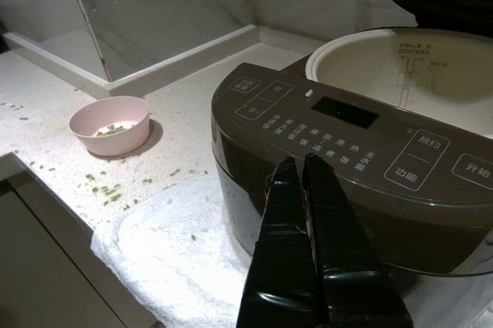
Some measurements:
- I'm curious how wide the bowl at pixel (114, 139) is. Reply in plain English.
- The width of the bowl at pixel (114, 139) is 122mm.
